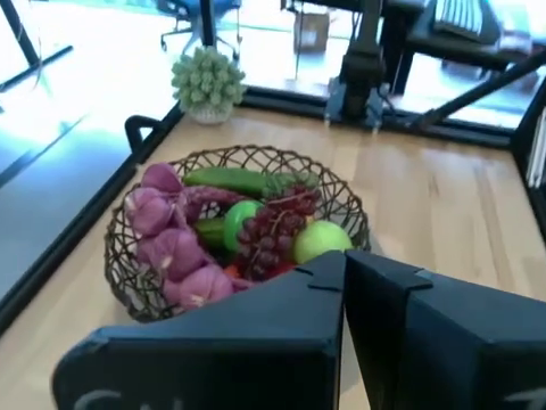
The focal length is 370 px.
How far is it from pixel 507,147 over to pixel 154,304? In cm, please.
Looks like 73.4 cm.
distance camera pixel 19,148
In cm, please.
Its depth is about 208.7 cm.
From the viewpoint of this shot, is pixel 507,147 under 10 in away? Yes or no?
No.
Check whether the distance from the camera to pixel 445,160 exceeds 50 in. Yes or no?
No.
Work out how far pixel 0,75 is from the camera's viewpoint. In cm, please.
That's 263.2 cm.
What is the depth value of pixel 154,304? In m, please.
Looks like 0.398 m.
